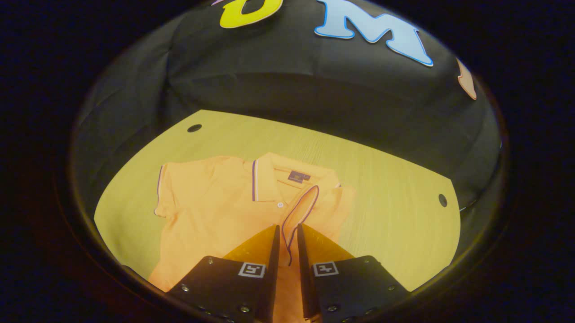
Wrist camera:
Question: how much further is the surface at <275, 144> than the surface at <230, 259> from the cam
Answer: 29.3 cm

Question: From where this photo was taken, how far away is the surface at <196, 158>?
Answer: 30.1 cm

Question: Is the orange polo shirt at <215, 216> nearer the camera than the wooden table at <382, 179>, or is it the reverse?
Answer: The orange polo shirt

